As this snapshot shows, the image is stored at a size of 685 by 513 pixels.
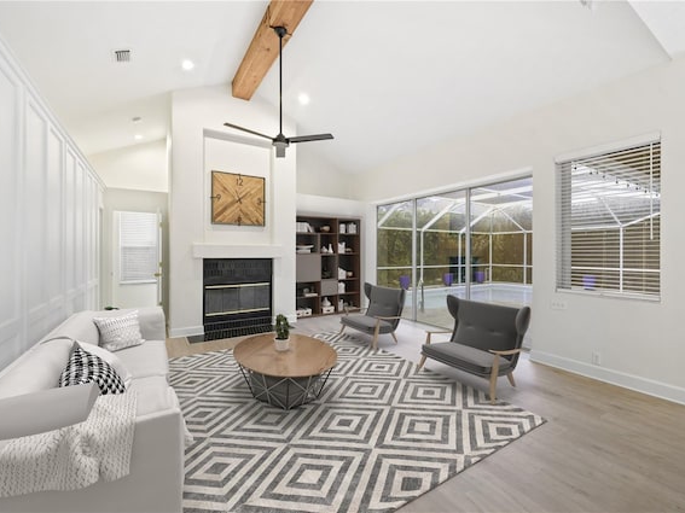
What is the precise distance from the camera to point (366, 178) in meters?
7.48

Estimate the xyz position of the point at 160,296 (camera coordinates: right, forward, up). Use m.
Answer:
(-3.18, 6.03, -0.70)

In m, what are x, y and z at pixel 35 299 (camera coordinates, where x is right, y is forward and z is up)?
(-2.29, 2.62, -0.33)

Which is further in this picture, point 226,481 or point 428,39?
point 428,39

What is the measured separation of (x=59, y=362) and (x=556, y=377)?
434cm

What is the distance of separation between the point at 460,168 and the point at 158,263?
214 inches

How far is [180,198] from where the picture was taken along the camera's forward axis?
5.45m

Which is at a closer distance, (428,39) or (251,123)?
(428,39)

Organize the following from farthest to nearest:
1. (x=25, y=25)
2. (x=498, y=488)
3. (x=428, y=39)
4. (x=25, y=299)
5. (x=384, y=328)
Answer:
(x=384, y=328) → (x=428, y=39) → (x=25, y=25) → (x=25, y=299) → (x=498, y=488)

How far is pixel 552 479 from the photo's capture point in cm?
196

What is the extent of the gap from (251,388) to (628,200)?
4.23 metres

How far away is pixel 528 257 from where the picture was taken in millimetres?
4438

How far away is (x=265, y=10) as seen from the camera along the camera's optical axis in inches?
158

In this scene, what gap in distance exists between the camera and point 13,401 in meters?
1.22

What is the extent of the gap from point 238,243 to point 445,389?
422 centimetres

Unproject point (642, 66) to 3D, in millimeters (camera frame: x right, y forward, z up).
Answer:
(2914, 3099, 1843)

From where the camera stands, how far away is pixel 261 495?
6.25 ft

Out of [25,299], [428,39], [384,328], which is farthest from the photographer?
[384,328]

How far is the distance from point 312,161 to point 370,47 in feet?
11.5

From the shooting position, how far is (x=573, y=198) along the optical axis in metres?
3.80

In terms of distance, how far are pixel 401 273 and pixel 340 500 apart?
513cm

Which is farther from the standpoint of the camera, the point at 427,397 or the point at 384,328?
the point at 384,328

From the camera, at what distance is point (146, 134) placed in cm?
657
